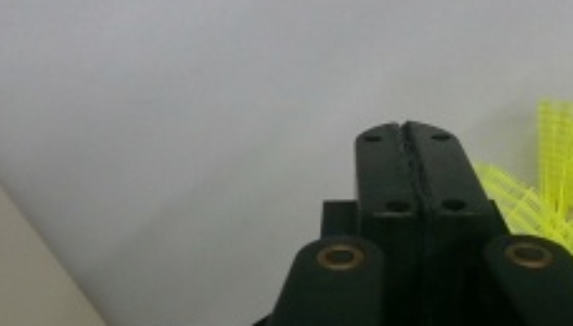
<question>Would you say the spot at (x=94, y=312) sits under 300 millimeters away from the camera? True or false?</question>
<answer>True.</answer>
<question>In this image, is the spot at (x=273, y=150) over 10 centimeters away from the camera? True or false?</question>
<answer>True.</answer>
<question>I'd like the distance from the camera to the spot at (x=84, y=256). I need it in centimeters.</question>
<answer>23.5 centimeters from the camera.</answer>
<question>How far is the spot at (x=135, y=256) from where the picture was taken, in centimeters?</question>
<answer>The camera is 23.3 centimeters from the spot at (x=135, y=256).</answer>
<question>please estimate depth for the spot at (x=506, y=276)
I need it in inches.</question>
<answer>It's about 2.8 inches away.</answer>
